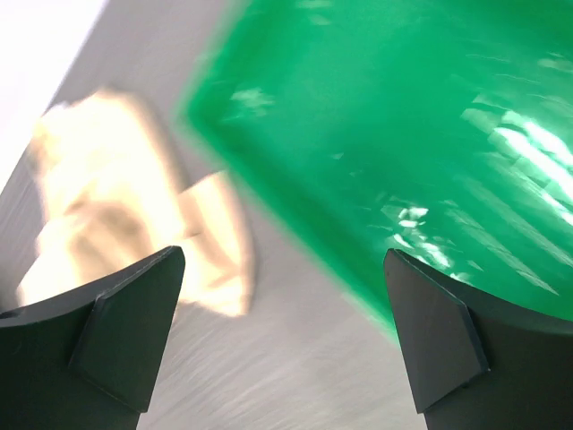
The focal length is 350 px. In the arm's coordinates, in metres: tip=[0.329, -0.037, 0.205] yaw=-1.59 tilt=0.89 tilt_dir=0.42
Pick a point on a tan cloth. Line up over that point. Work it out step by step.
Tan cloth: at (116, 199)
Going straight down, the gripper lands at: (383, 217)
Error right in the picture ~ -0.354 m
Error up in the picture ~ 0.005 m
Picture right, in the arm's axes = (cos(yaw), sin(yaw)) = (cos(-1.59), sin(-1.59)) = (-0.019, -1.000)
Picture up, in the arm's axes = (-sin(yaw), cos(yaw)) = (1.000, -0.019)
Move = error right * picture right + error up * picture up = -0.354 * (-0.019, -1.000) + 0.005 * (1.000, -0.019) = (0.012, 0.354) m
Target = tip + move = (0.329, -0.037) + (0.012, 0.354) = (0.341, 0.317) m
Length of the move = sqrt(0.012**2 + 0.354**2) = 0.354 m
Lined up already (within 0.02 m)? 0.354 >= 0.02, so no
